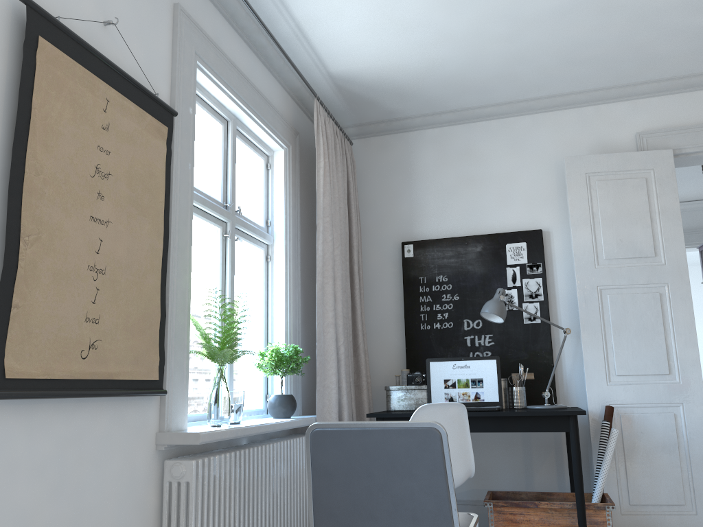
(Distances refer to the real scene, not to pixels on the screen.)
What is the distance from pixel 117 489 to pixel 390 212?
2857 millimetres

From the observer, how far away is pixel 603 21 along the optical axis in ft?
10.8

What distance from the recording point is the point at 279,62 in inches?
140

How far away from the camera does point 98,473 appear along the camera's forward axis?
6.38ft

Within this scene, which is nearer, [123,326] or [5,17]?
[5,17]

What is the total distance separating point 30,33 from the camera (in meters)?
1.74

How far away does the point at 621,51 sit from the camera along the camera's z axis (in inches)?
142

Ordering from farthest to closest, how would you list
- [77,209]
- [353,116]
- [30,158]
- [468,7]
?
1. [353,116]
2. [468,7]
3. [77,209]
4. [30,158]

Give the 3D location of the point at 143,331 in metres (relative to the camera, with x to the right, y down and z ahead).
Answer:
(-0.74, 0.20, 2.17)

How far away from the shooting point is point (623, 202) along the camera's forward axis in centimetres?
385

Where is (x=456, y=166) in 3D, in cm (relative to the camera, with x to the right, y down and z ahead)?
(75, -77, 433)

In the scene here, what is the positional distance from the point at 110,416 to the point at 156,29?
5.02ft

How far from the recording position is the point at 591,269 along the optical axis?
3.79 meters

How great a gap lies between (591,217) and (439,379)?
4.63ft

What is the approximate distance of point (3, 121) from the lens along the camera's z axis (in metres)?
1.69

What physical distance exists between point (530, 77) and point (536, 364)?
6.01 ft

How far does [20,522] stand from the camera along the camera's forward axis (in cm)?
164

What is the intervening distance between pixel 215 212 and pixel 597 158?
2.48m

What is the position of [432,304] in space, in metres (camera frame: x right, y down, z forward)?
(0.55, 0.20, 4.15)

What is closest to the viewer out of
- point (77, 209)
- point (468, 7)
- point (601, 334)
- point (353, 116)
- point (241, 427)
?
point (77, 209)

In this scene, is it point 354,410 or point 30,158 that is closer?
point 30,158

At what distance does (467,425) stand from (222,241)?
4.93 feet
